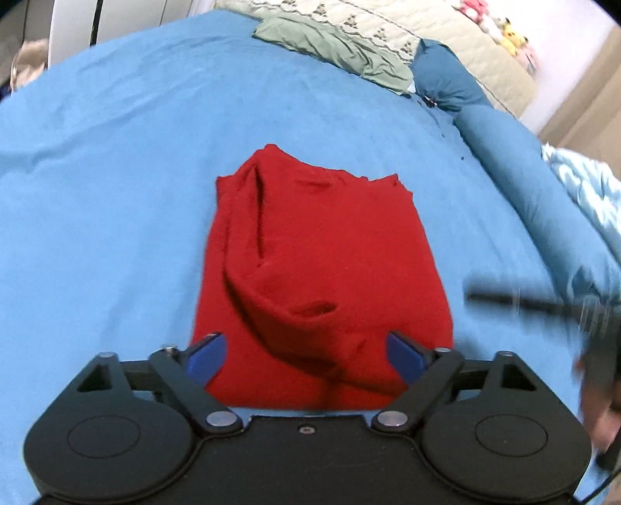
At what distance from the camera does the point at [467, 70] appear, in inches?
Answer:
42.1 inches
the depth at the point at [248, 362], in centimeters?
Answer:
17.8 centimeters
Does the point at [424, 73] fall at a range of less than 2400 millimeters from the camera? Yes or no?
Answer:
yes
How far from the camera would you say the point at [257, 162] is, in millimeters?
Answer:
299 millimeters
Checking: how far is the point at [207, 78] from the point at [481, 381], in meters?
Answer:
0.555 meters
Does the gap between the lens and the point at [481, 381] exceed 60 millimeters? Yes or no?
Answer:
yes
